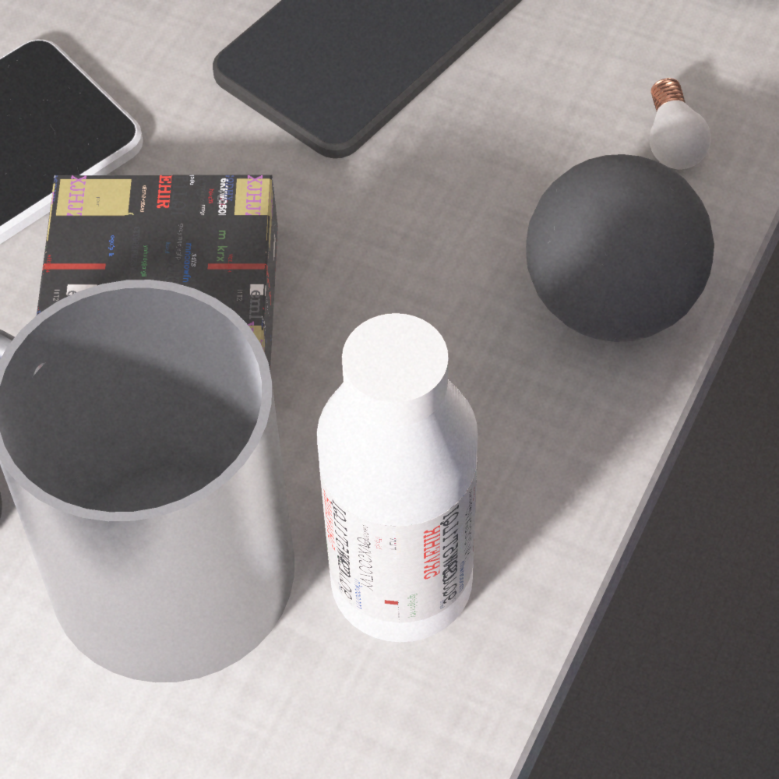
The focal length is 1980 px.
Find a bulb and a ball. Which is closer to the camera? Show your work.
Bulb: pixel (677, 128), depth ≈ 75.1 cm
Ball: pixel (619, 248), depth ≈ 67.5 cm
Compare the depths: 67.5 < 75.1
Closer to the camera: ball
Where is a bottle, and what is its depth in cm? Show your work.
Pixel: (399, 482)
Edges: (320, 477), (476, 477)
Size in pixels = 476 - 320 = 156 px
True size ≈ 4.7 cm
Depth = focal length * true size / size in pixels = 1980 * 4.7 / 156 = 59.7 cm
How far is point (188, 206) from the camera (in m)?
0.722
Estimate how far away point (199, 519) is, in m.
0.574
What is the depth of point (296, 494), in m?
0.695
